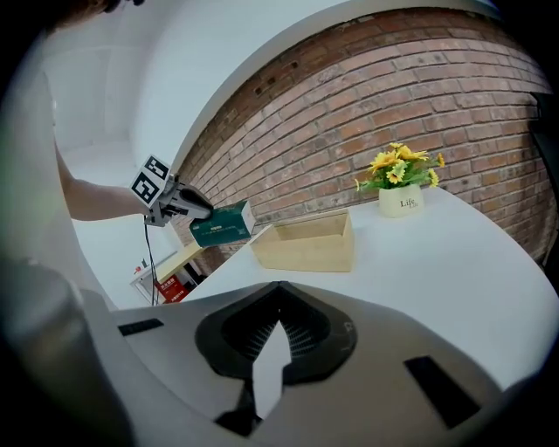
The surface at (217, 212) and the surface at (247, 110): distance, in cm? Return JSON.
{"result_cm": 54.4}
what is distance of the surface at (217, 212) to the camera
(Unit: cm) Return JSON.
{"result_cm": 30.8}
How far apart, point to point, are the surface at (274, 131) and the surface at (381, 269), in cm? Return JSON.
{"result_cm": 60.2}
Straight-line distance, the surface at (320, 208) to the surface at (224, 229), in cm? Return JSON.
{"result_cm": 40.9}
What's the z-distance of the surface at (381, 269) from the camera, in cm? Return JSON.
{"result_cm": 18.6}
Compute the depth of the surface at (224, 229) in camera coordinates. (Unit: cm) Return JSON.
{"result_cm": 31.1}
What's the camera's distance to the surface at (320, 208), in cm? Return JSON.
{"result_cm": 56.3}
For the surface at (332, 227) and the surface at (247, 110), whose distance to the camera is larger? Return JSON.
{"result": "surface at (247, 110)"}
